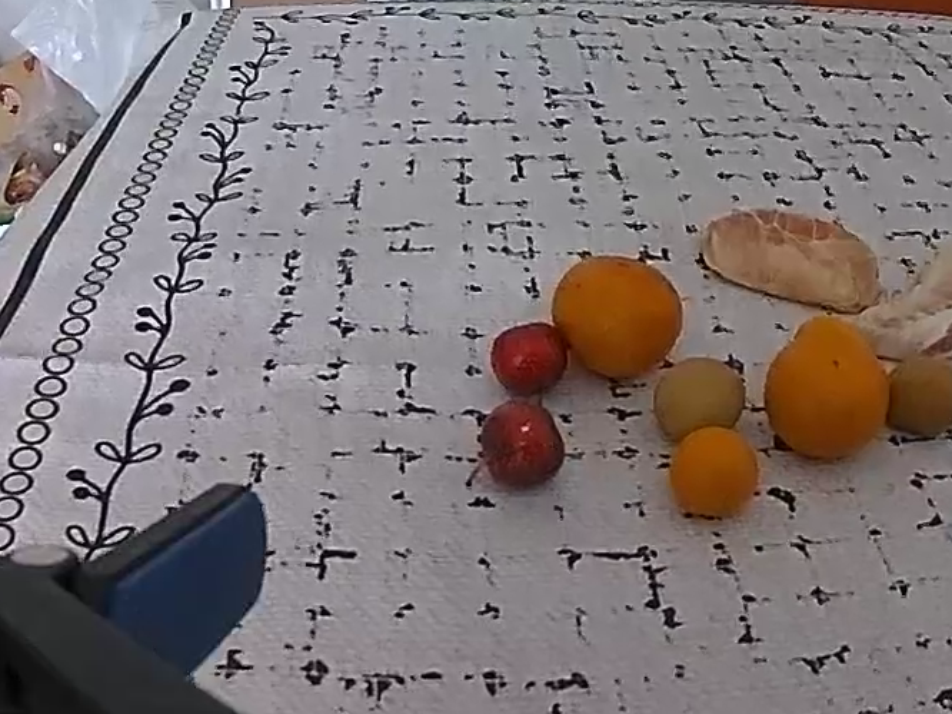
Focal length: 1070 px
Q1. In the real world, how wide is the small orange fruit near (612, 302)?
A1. 4.1cm.

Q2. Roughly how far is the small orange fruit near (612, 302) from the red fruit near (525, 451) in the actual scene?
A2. 6.1cm.

